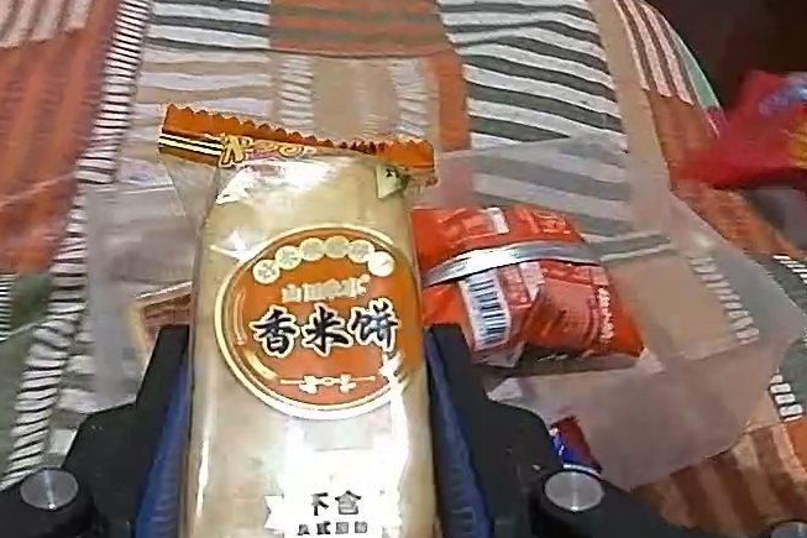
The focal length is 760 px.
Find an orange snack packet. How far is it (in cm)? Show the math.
Position in the image: (518, 286)
Endpoints: (521, 207), (533, 362)
Apparent span = sqrt((533 - 521)^2 + (362 - 207)^2) = 155 px
True span: about 6.6 cm
Depth = focal length * true span / apparent span = 760 * 6.6 / 155 = 32.4 cm
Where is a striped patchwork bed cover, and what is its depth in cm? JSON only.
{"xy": [190, 1], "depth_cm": 49.0}
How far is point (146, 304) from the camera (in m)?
0.269
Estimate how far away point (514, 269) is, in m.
0.300
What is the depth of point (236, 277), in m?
0.108
